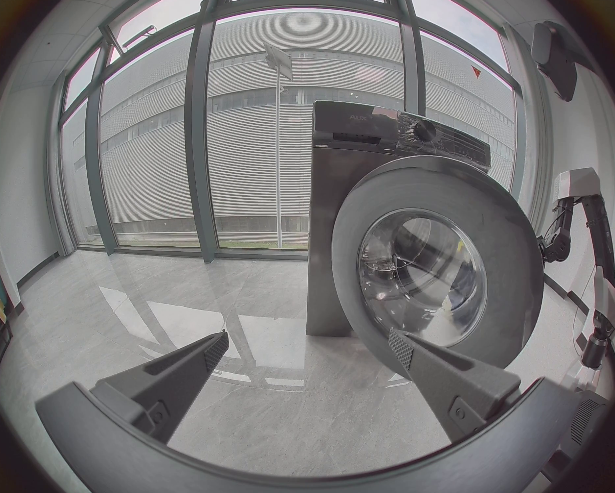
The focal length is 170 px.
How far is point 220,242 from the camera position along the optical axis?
52.58 inches

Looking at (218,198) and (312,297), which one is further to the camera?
(218,198)

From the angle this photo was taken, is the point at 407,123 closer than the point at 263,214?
Yes

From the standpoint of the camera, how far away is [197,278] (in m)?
1.04

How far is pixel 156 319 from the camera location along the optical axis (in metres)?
0.67

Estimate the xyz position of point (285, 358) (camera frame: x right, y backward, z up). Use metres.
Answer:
(-0.086, -0.599, -0.444)

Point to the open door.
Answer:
[443, 259]

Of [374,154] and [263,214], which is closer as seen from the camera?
[374,154]

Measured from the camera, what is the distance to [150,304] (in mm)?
759

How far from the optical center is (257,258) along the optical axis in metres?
1.31

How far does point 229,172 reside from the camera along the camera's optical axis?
3.602 feet

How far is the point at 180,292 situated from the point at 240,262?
1.598 ft

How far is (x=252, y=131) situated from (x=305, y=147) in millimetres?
377

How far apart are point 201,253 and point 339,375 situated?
1.23 m

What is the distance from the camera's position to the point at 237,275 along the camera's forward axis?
1.11 meters

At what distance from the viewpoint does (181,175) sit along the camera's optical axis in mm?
1078

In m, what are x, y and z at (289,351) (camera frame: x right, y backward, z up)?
(-0.073, -0.631, -0.428)
